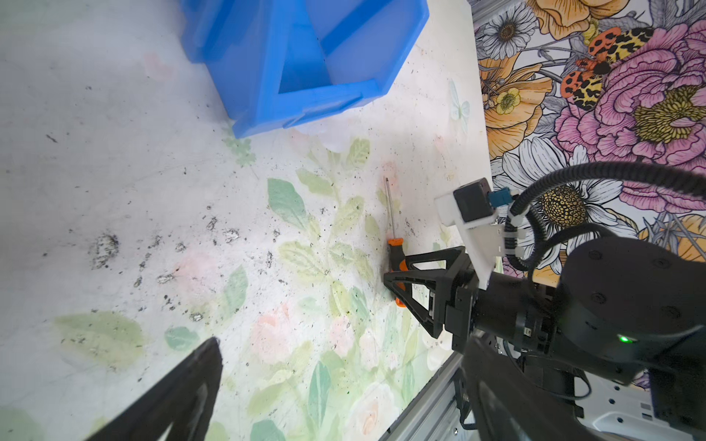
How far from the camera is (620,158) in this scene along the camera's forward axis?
1.746ft

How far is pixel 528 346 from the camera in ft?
0.721

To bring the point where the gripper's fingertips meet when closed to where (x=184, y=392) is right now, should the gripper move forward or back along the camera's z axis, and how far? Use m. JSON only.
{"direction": "back", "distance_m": 0.023}

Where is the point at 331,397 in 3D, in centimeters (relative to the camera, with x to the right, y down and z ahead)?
(-1.3, 16.9, 24.3)

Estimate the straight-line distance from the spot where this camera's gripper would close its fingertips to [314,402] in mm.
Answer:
178

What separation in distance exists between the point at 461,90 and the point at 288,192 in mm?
507

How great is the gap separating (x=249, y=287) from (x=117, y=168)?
113 mm

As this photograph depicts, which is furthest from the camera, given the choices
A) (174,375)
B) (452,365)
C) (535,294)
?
(452,365)

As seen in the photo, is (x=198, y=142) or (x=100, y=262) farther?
(x=198, y=142)

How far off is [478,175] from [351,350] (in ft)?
1.592

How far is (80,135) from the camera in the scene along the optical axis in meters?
0.142

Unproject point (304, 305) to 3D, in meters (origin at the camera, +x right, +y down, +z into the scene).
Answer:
(-0.038, 0.081, 0.232)

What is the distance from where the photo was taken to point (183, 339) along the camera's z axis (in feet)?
0.544

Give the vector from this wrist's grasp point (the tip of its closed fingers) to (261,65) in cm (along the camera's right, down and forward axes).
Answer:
(-4.4, -12.4, 3.7)

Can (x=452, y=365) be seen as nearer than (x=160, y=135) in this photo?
No

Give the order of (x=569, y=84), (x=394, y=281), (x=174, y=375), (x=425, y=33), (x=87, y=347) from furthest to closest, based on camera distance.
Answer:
(x=569, y=84) → (x=425, y=33) → (x=394, y=281) → (x=87, y=347) → (x=174, y=375)

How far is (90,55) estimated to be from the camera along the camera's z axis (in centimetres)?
14.7

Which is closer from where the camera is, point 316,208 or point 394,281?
point 316,208

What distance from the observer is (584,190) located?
0.575 meters

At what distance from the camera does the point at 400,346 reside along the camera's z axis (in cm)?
32.4

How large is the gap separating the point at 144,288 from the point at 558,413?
20.1cm

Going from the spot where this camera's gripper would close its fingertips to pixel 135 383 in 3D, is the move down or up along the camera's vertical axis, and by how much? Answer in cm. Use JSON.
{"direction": "down", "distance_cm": 4.5}

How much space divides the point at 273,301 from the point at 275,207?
76mm

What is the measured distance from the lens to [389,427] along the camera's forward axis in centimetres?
29.7

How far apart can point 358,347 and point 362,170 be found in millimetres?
190

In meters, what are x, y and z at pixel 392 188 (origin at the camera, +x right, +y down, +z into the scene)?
(0.066, -0.032, 0.344)

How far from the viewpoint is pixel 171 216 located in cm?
16.8
